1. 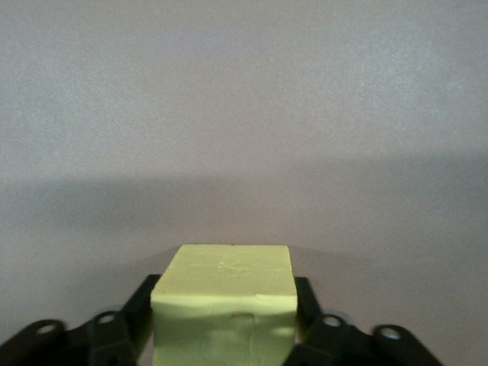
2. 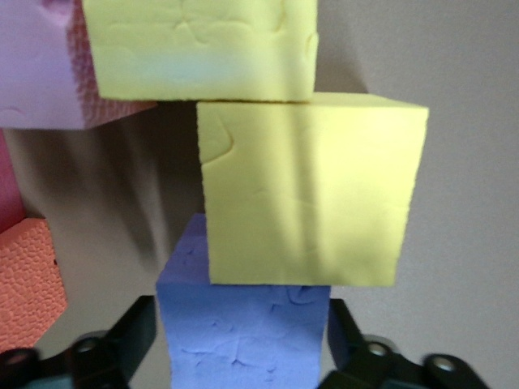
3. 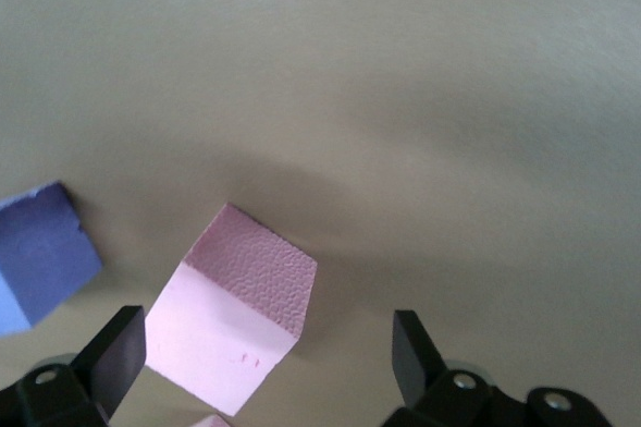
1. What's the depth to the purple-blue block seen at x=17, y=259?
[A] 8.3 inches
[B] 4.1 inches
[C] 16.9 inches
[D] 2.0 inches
A
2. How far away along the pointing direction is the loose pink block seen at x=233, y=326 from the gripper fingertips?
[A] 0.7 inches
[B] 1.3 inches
A
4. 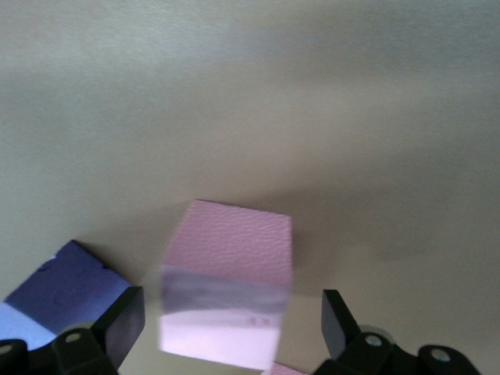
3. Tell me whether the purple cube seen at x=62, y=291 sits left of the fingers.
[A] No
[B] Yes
B
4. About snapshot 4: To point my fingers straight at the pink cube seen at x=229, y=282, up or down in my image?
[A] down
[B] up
B
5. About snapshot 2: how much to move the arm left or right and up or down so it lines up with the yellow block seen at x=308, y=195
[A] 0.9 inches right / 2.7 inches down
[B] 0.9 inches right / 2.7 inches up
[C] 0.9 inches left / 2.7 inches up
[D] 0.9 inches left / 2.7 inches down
B
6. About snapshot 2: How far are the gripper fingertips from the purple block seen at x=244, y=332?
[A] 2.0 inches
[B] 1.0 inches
A
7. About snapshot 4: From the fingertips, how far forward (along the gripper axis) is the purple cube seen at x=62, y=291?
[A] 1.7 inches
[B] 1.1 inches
B
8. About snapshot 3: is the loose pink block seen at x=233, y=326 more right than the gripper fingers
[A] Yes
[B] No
B
